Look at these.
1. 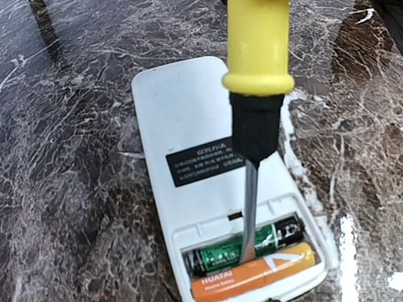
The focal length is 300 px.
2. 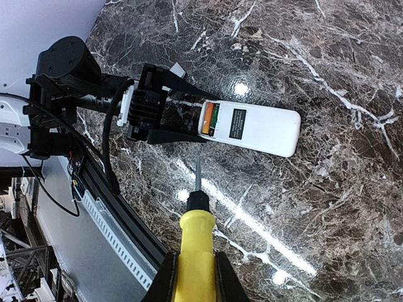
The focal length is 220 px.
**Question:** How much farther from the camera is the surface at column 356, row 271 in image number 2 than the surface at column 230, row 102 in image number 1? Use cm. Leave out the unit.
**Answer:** 10.6

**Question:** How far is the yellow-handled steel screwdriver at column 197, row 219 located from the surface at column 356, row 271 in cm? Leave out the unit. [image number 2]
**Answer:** 23.8

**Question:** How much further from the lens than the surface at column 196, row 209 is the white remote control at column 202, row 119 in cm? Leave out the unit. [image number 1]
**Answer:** 2.6

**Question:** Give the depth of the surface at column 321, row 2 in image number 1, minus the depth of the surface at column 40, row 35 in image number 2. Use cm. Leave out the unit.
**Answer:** -19.0

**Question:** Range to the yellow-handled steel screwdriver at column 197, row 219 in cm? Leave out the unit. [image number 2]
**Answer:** 10.3

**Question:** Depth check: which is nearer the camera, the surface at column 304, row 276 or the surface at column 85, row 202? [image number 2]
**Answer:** surface at column 304, row 276

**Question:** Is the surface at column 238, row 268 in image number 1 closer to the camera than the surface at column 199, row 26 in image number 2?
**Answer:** yep

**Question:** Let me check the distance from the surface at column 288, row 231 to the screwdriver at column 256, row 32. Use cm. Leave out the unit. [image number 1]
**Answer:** 6.9

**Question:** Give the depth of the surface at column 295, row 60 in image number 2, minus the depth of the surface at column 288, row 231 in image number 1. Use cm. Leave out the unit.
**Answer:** 13.4

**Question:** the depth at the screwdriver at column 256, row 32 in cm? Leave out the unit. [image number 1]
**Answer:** 6.6

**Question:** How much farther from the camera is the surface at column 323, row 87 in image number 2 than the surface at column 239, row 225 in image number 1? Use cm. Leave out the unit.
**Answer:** 11.4

